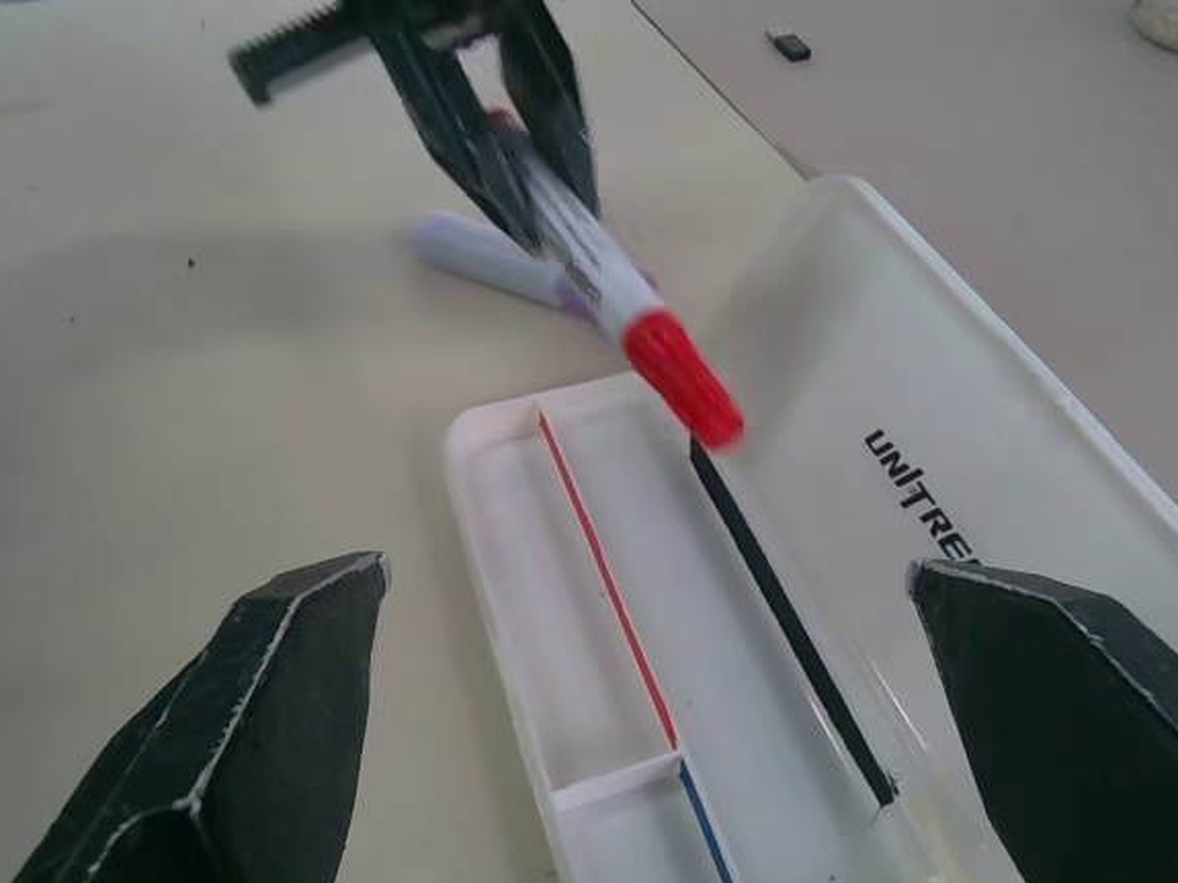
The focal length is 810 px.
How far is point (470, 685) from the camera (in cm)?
23.6
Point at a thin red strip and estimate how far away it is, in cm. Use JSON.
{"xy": [545, 429], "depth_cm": 28.6}
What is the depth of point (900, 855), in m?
0.204
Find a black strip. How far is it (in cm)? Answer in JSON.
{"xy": [881, 787], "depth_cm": 21.2}
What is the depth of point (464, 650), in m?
0.243
